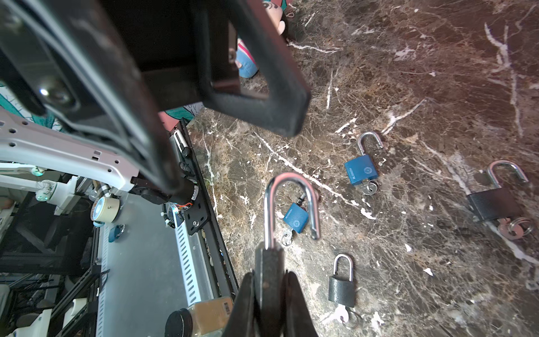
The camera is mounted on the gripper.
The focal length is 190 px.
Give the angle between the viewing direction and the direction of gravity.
39°
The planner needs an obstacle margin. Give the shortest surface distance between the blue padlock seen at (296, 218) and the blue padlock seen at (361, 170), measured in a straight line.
0.080 meters
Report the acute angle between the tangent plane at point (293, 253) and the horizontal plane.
0°
